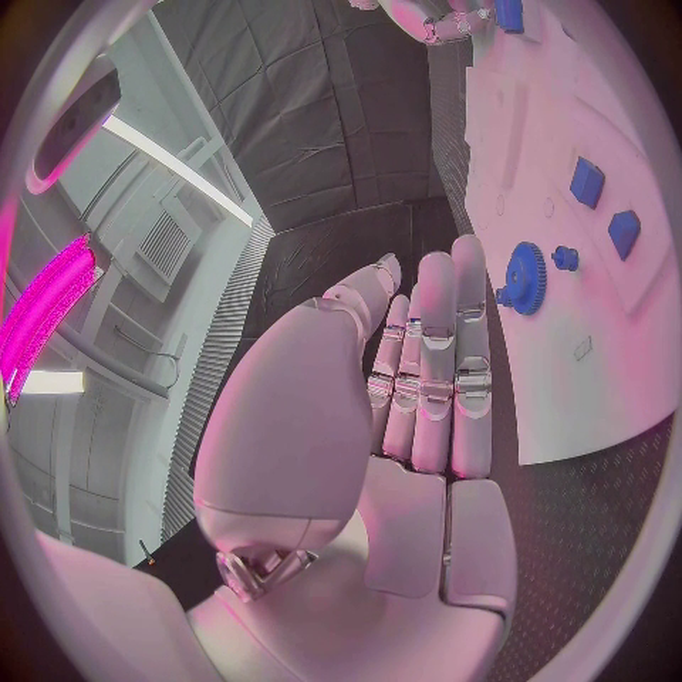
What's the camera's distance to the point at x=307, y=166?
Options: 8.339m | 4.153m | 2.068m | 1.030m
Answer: 1.030m
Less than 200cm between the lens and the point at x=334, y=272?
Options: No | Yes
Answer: Yes
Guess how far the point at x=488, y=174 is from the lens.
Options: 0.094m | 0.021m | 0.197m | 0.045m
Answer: 0.197m
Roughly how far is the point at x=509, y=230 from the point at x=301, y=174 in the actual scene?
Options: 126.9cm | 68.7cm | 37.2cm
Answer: 126.9cm
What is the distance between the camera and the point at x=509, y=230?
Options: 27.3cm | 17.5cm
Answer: 17.5cm
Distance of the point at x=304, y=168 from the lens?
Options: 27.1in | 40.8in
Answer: 40.8in
